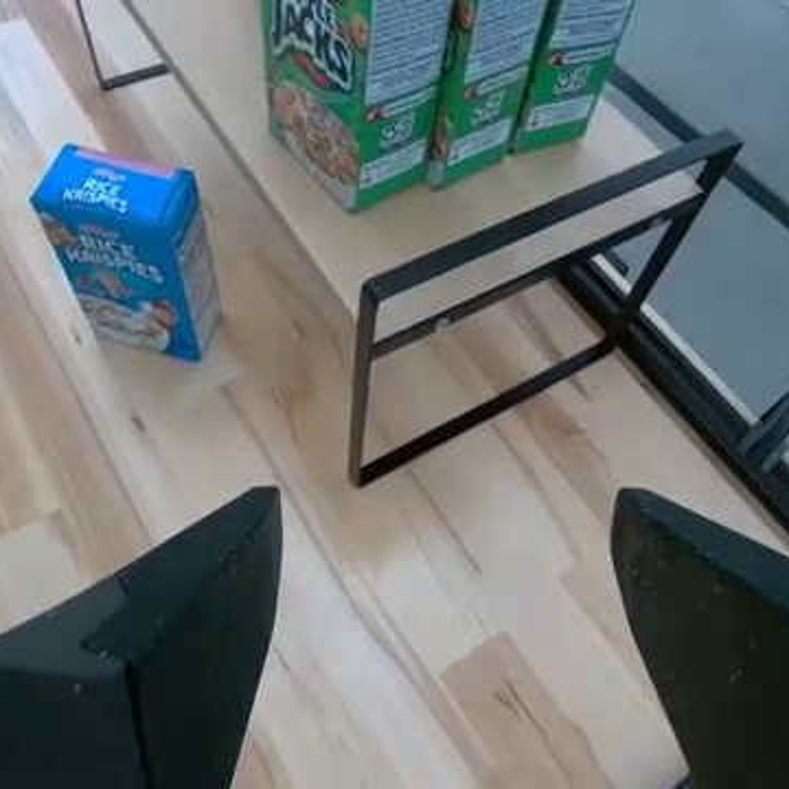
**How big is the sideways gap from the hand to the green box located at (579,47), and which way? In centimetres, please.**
7.3 centimetres right

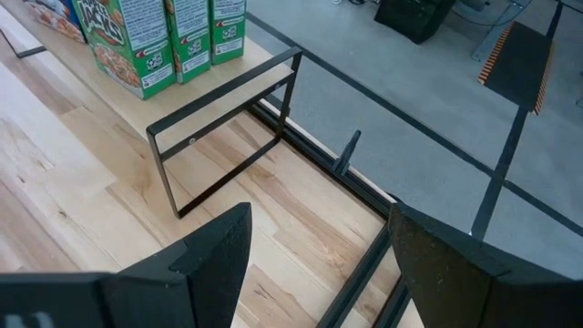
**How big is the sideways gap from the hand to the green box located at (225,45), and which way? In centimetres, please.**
9.2 centimetres left

